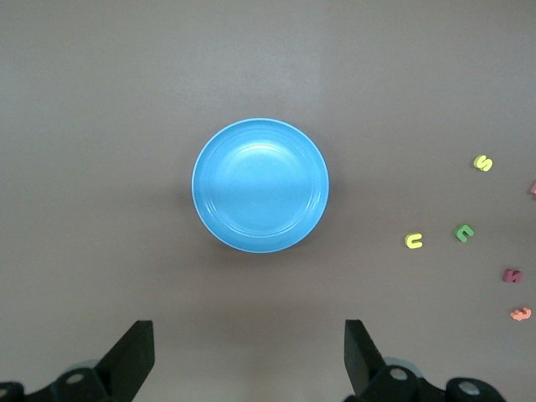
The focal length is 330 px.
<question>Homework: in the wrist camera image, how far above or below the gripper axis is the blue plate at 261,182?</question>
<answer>Up by 6.7cm</answer>
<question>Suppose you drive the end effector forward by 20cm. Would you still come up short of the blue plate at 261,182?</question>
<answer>Yes</answer>
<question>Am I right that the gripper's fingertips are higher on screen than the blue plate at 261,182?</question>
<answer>No</answer>
